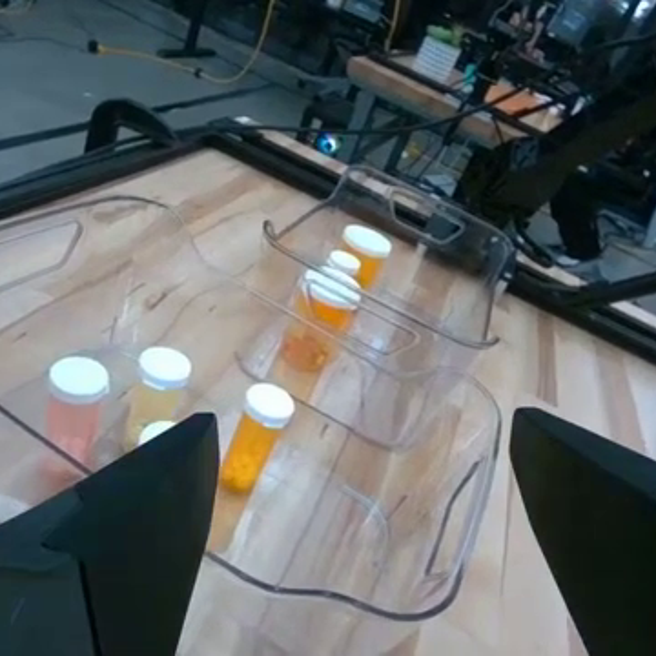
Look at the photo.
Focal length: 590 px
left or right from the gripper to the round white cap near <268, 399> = left
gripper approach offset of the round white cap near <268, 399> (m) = 0.186
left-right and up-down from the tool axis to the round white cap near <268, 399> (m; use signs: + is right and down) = [-0.032, 0.085]
